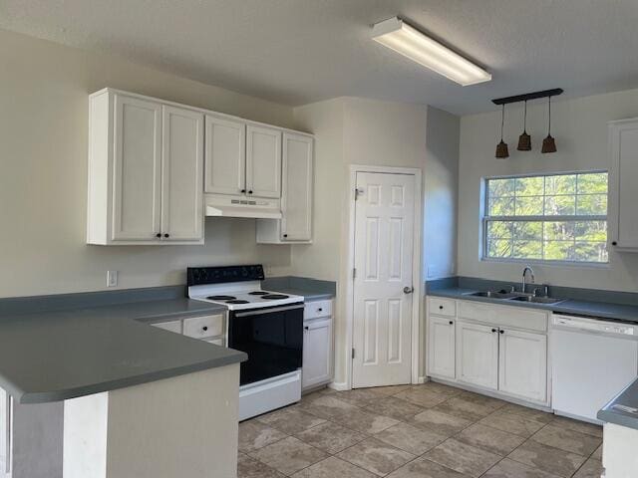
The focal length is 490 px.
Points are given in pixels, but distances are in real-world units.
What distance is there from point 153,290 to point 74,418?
6.43 feet

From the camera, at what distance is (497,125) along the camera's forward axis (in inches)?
185

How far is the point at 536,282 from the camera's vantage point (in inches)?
174

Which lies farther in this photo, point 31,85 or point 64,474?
point 31,85

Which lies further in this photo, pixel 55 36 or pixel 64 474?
pixel 55 36

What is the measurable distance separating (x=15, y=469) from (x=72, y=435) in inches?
27.1

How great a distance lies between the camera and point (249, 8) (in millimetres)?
2578

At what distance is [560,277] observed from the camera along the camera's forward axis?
4.29m

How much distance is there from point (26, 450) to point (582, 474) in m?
2.96

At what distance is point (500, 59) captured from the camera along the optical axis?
3264 millimetres

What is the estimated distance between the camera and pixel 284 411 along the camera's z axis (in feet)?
12.2

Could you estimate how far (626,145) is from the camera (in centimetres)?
362

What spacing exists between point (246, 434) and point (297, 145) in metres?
2.38

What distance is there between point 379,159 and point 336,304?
134 centimetres

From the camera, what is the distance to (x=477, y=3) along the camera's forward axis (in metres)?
2.48

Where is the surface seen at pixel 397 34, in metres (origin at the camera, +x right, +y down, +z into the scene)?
(0.44, -1.15, 2.73)

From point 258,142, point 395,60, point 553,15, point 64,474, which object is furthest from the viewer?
point 258,142

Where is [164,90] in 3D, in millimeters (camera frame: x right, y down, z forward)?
(-1155, -1118, 3652)

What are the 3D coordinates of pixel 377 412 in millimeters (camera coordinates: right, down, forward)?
(450, 1342, 3756)

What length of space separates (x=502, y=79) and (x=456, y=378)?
8.37ft

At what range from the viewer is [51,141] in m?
3.10

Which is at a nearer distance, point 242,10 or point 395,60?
point 242,10

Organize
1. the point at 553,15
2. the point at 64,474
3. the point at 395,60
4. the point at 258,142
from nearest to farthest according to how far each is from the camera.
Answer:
1. the point at 64,474
2. the point at 553,15
3. the point at 395,60
4. the point at 258,142
